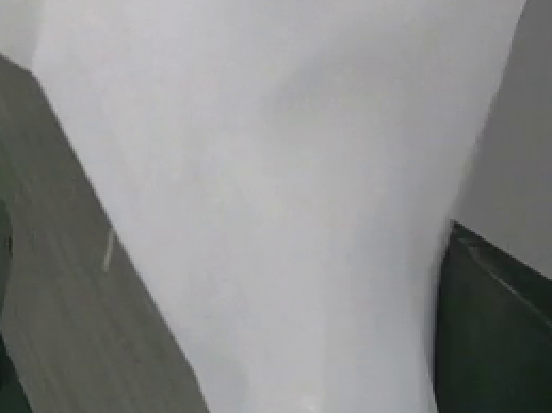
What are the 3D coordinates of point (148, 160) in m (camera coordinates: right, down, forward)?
(-0.039, -0.014, 0.252)

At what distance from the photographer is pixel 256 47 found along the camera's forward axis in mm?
209

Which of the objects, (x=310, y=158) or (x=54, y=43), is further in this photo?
(x=54, y=43)

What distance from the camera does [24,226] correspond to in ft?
1.04

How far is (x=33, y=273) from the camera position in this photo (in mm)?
321

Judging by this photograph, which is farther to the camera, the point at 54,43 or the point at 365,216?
the point at 54,43

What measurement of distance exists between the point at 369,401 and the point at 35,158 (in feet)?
0.51

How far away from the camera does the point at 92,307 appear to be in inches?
11.74

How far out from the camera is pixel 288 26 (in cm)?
20.0

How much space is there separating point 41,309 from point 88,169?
76 millimetres

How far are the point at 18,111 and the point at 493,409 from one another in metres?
0.24

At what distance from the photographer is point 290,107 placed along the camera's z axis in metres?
0.20

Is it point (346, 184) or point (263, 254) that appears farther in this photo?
point (263, 254)

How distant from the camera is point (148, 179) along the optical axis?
0.25 m

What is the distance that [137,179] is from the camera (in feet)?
0.84

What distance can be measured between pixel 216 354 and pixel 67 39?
0.364 ft

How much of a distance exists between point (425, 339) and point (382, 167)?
61 millimetres

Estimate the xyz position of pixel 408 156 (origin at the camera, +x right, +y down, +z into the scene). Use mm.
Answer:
(29, -11, 188)

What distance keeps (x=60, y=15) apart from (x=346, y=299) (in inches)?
5.23

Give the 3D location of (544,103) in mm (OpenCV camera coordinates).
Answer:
(53, -21, 169)

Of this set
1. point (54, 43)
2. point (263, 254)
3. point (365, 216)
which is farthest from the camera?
point (54, 43)

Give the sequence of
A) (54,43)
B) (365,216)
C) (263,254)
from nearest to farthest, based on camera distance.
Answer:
1. (365,216)
2. (263,254)
3. (54,43)

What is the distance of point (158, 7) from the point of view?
23.3cm
